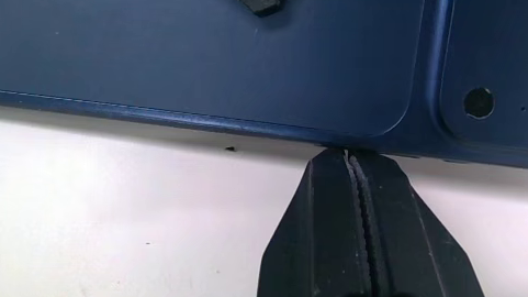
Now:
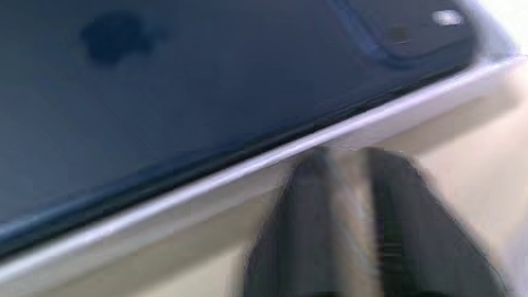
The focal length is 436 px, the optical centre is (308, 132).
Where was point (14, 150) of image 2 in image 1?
out of view
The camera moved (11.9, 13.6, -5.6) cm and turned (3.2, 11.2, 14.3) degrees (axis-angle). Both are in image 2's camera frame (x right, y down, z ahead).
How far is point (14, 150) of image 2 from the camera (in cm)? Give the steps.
In image 1: out of view, so can't triangulate
Depth ≈ 8.1 cm
